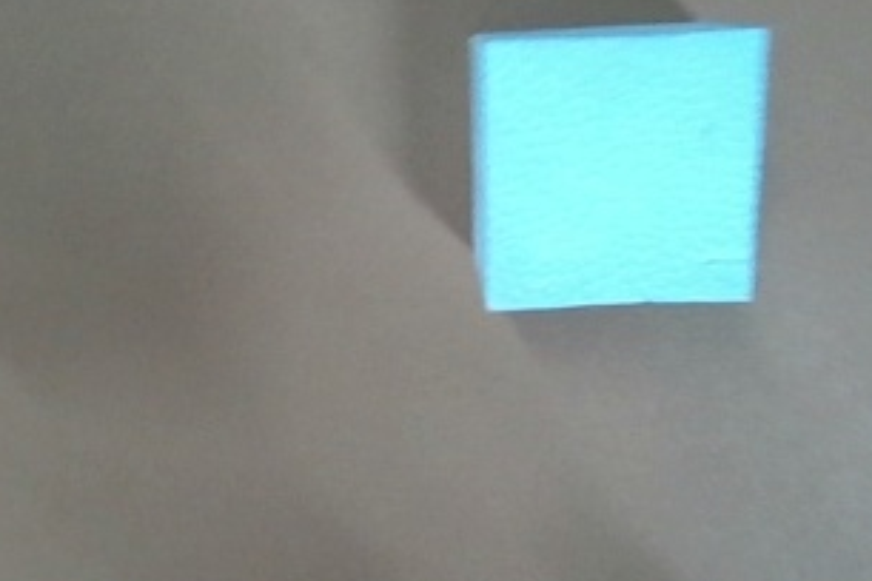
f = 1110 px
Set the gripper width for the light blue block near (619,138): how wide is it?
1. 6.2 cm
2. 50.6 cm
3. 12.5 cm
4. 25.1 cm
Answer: 1
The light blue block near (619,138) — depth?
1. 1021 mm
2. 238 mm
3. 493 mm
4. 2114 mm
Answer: 2
